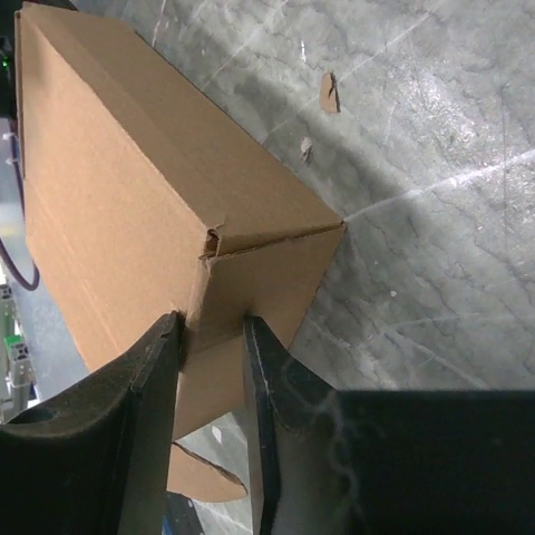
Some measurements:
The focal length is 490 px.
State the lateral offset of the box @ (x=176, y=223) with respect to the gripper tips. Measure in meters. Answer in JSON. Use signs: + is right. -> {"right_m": -0.010}
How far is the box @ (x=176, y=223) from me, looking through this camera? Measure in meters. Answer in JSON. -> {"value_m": 0.136}
